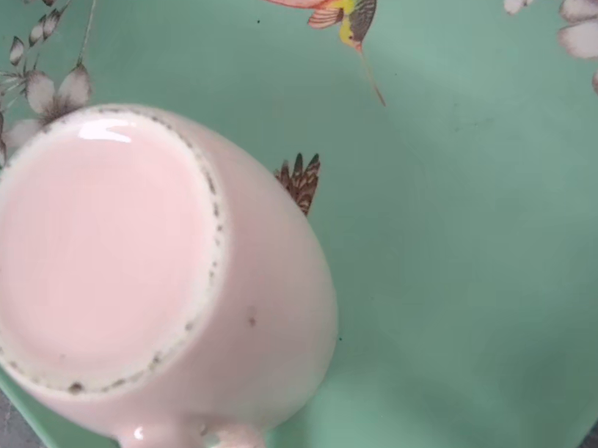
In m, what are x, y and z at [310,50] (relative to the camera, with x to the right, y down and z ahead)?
(0.003, -0.066, 0.212)

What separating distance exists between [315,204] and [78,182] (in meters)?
0.113

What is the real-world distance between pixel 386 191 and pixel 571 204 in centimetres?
6.0

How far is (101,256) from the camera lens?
0.087 metres

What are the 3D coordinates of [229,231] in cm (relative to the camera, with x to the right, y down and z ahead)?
(-1.2, 0.1, 8.5)

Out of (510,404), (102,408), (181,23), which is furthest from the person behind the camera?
(181,23)

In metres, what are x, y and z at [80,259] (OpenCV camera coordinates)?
(-0.040, 0.006, 0.087)

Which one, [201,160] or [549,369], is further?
[549,369]

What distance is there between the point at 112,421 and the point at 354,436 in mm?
105

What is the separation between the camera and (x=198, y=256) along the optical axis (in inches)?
3.29

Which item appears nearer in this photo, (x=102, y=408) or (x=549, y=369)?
(x=102, y=408)

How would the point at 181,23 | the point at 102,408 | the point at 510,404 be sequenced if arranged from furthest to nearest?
1. the point at 181,23
2. the point at 510,404
3. the point at 102,408

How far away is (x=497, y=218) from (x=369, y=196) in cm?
4.3

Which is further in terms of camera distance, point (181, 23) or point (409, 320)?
point (181, 23)

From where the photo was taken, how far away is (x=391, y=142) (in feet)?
0.645

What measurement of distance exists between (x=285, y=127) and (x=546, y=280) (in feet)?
0.344

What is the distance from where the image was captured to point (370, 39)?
0.210m

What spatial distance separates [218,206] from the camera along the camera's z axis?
3.38 inches

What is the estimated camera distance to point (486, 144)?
192 millimetres

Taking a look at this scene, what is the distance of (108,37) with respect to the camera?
0.227 meters

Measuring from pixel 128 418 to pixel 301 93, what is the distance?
0.494 ft

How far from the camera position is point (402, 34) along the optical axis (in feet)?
0.685

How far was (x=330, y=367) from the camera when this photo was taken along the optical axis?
176mm
